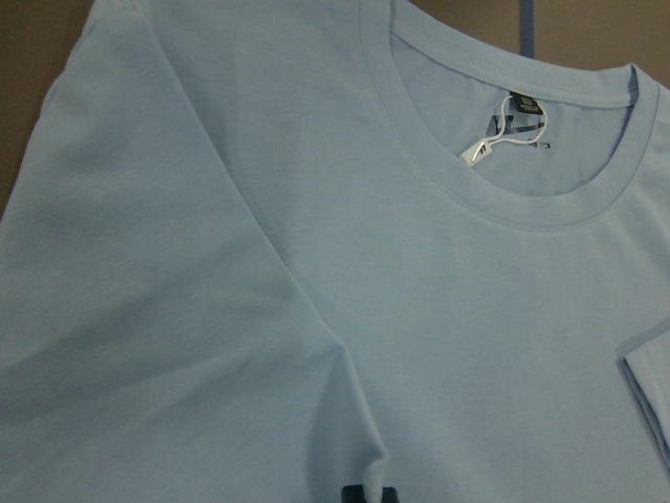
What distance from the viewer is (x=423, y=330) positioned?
21.3 cm

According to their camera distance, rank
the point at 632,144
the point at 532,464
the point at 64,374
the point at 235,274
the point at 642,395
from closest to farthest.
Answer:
1. the point at 64,374
2. the point at 235,274
3. the point at 532,464
4. the point at 642,395
5. the point at 632,144

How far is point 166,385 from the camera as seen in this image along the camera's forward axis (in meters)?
0.174

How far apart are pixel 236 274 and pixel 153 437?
6.5cm

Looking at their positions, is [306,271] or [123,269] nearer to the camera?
[123,269]

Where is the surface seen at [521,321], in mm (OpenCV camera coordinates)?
(88, 32, 231)

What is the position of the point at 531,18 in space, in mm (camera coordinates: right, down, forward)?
(113, -136, 279)

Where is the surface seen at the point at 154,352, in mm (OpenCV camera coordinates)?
(-65, 35, 176)

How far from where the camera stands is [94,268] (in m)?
0.176

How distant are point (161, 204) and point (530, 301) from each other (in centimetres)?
17.3

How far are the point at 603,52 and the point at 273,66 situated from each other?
20.8 cm

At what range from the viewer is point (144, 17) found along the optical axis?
0.204 meters

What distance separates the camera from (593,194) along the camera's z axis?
0.263 metres

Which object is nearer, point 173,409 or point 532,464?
point 173,409

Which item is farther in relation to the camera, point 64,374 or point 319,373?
point 319,373

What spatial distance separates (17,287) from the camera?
0.548 ft

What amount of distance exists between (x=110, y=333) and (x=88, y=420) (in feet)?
0.097

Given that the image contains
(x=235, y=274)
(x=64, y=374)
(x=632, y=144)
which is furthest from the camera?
(x=632, y=144)

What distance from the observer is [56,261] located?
0.173m

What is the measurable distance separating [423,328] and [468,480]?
2.58 inches

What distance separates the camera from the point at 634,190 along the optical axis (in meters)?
0.274

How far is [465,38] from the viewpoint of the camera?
10.19 inches

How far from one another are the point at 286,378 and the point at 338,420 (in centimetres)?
2.6
